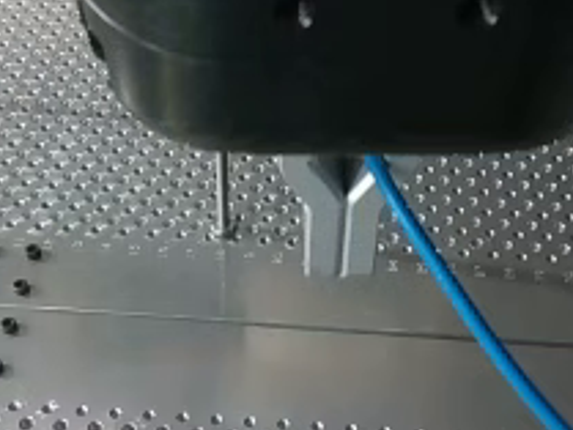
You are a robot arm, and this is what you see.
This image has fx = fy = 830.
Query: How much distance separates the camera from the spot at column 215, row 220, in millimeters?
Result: About 596 mm.
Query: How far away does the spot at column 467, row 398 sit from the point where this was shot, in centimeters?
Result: It's roughly 50.8 cm from the lens.
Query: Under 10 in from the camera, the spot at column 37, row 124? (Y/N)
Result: N
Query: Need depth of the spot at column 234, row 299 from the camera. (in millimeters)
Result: 552 mm, roughly.
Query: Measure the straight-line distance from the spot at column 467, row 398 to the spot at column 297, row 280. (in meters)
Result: About 0.134 m apart.
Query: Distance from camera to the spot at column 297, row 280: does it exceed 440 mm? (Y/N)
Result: Y
